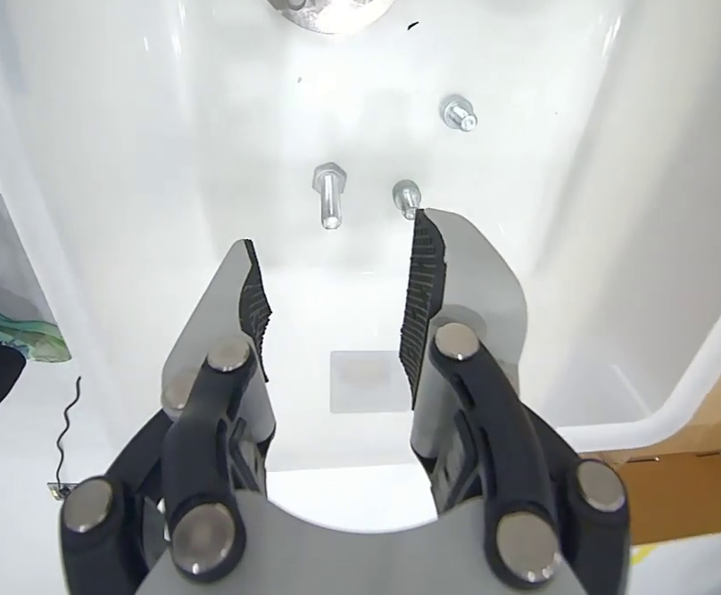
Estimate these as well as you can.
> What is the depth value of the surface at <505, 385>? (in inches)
3.2 inches.
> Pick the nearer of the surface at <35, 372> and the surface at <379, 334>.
The surface at <379, 334>.
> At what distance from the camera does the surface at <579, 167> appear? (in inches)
7.5 inches.
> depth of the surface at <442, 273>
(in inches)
4.1 inches.
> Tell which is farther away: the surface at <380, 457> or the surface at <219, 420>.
The surface at <380, 457>.
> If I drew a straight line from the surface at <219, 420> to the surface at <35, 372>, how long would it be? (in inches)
57.7 inches.
